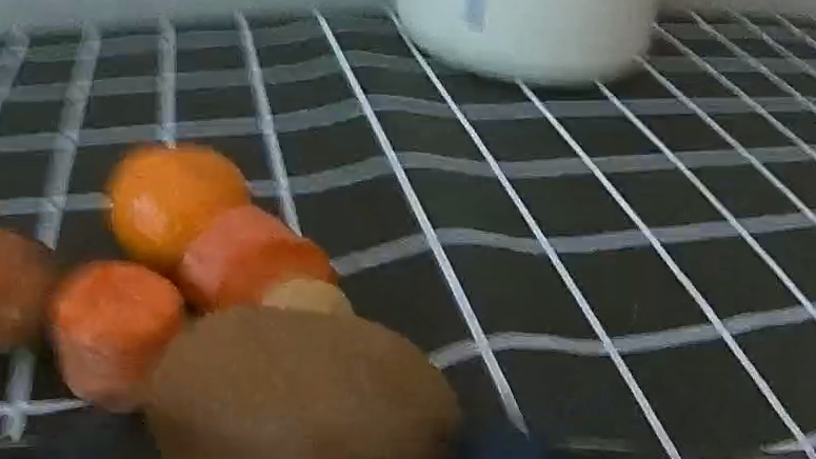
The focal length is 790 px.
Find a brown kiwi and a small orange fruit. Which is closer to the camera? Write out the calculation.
Brown kiwi: at (304, 427), depth ≈ 11.7 cm
Small orange fruit: at (164, 190), depth ≈ 20.0 cm
Comparison: 11.7 < 20.0
Closer: brown kiwi
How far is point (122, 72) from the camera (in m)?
0.339
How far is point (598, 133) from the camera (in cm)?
29.3
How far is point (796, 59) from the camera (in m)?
0.374
